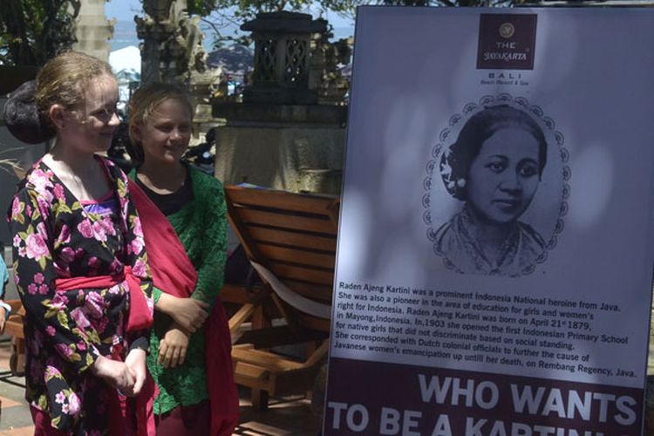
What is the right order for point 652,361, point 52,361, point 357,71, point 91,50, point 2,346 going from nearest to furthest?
point 52,361 → point 357,71 → point 652,361 → point 2,346 → point 91,50

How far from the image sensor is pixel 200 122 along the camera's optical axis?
24.7 meters

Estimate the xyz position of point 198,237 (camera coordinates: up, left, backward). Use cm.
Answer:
(-6, 39, -379)

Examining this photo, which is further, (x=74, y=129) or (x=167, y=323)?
(x=167, y=323)

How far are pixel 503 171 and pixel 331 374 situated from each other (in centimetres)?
78

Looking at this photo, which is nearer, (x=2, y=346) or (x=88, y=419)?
(x=88, y=419)

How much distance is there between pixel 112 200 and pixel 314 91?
4.90 metres

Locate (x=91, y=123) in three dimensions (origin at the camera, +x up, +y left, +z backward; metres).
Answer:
(0.24, 0.59, -3.11)

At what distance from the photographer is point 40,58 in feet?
39.1

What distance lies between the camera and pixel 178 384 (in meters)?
3.76

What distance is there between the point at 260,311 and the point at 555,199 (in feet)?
9.13

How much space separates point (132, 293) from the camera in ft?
10.4

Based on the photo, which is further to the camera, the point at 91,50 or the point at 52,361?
the point at 91,50

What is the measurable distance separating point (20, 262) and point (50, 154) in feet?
1.07

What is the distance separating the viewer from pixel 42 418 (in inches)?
123

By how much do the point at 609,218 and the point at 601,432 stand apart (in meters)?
0.59

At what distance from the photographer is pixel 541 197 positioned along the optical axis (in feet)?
11.4

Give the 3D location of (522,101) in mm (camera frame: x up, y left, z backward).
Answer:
(327, -551, -3492)

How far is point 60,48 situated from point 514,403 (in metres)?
9.48

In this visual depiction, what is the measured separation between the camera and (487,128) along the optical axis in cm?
352

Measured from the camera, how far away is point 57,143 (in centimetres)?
317

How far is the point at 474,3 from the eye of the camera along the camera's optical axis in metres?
12.8

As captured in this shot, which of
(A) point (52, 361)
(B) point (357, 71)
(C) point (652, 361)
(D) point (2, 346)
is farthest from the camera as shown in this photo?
(D) point (2, 346)
